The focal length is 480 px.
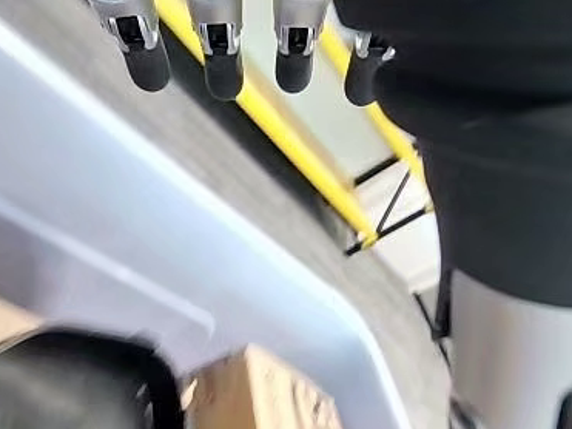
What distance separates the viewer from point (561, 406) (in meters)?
0.072

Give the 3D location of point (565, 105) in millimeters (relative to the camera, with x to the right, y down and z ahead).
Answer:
(29, -11, 53)

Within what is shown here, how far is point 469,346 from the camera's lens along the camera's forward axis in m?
0.074

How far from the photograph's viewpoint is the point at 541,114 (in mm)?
54

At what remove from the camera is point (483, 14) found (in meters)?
0.052

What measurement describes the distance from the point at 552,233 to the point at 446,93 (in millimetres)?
21

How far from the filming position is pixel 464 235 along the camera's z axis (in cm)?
6.6

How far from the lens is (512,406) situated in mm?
73

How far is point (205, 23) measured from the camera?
7.05 inches

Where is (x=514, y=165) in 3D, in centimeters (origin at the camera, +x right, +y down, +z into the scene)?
(2.6, -0.6, 5.7)

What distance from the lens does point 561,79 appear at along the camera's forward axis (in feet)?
0.172

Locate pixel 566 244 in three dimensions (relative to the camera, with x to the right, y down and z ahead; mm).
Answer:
(32, 3, 59)

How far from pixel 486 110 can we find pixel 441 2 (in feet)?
0.043

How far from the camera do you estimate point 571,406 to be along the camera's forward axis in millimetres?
71
